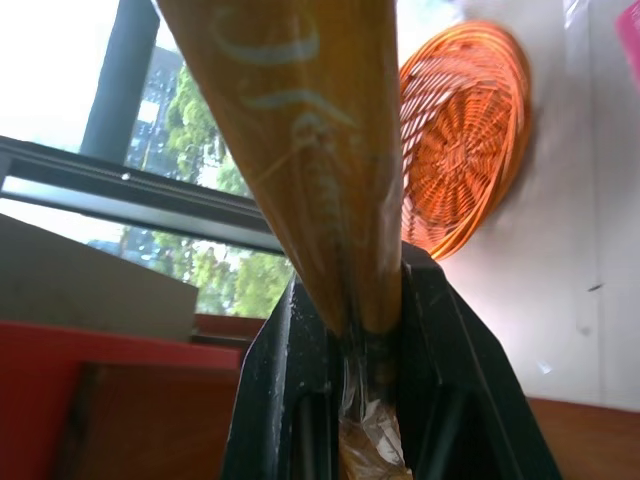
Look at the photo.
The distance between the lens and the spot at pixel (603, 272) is 27 centimetres.
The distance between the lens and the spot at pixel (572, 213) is 30 centimetres.
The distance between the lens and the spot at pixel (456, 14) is 44 centimetres.
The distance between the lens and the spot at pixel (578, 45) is 32 centimetres.
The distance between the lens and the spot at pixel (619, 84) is 29 centimetres.
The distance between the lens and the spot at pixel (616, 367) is 25 centimetres.
